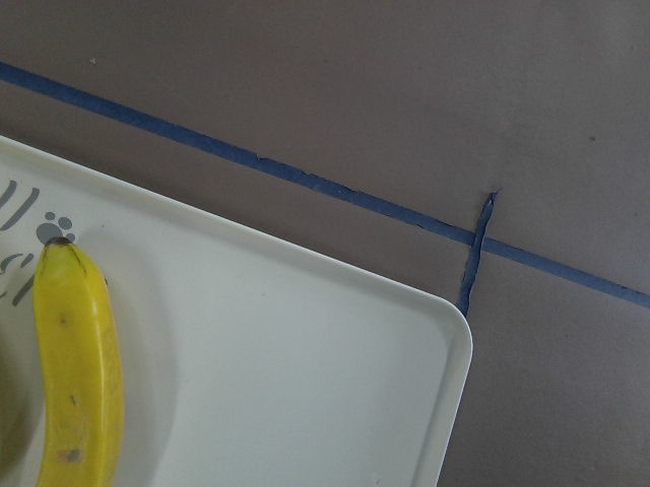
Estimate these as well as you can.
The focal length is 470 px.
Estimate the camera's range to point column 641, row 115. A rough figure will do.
39 cm.
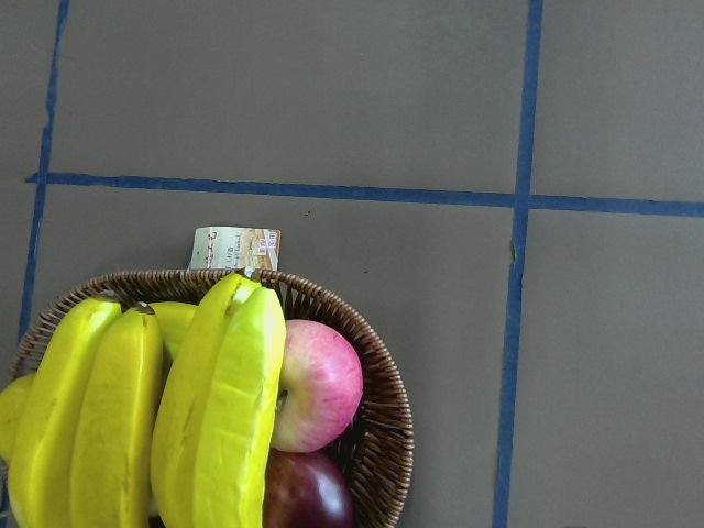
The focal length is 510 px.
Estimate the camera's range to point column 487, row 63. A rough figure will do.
38 cm.
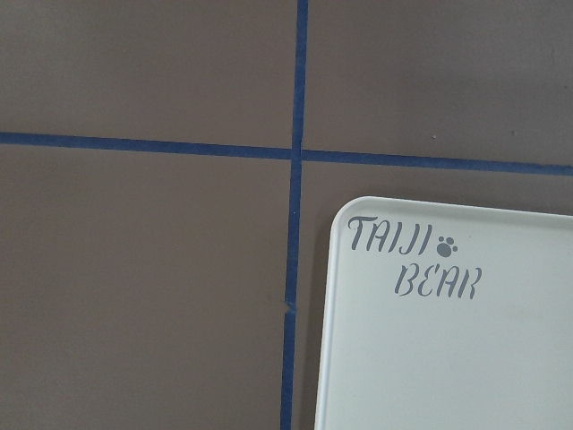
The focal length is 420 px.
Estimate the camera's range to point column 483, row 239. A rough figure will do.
39 cm.
